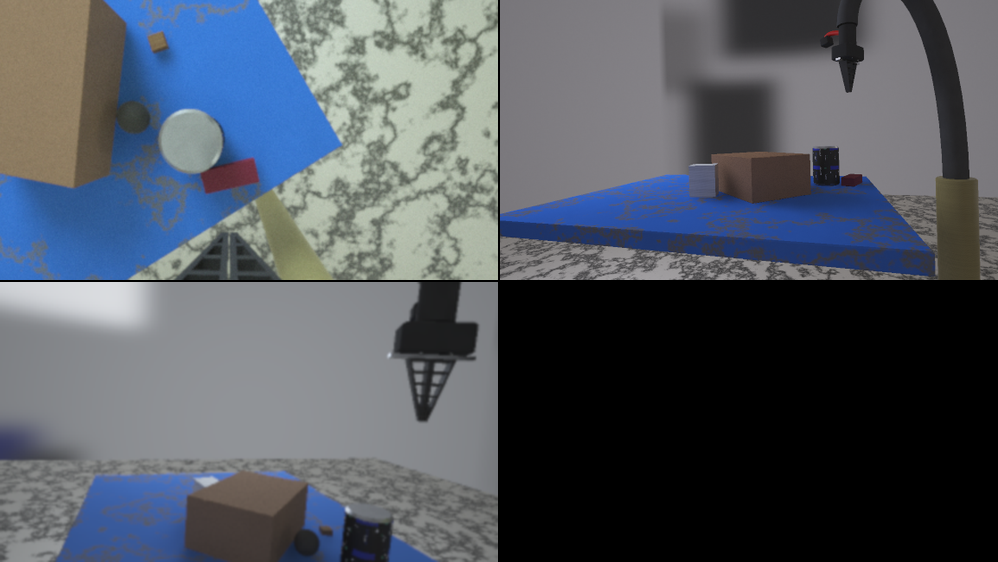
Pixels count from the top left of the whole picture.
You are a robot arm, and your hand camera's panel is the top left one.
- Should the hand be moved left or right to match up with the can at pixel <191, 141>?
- Left.
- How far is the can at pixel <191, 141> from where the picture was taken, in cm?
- 30.0 cm.
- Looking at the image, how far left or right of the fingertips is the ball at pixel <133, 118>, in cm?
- 13.2 cm left.
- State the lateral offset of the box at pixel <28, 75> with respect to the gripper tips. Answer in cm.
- 23.2 cm left.
